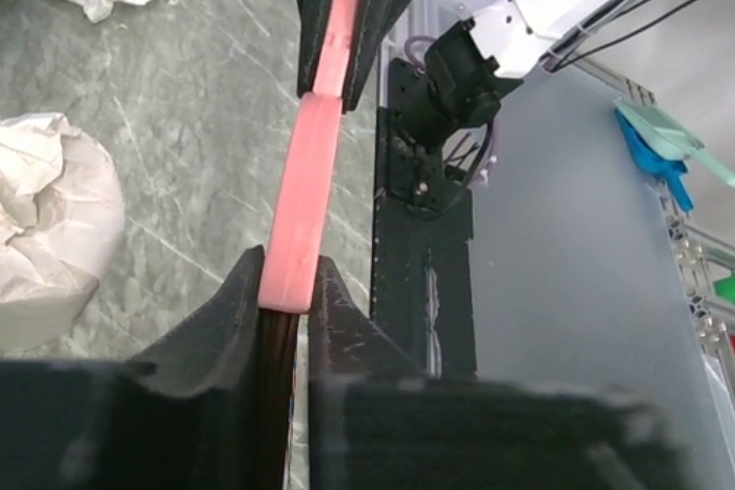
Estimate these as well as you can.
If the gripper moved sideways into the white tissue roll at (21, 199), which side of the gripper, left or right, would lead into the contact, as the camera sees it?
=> Left
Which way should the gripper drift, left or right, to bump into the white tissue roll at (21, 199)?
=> Left
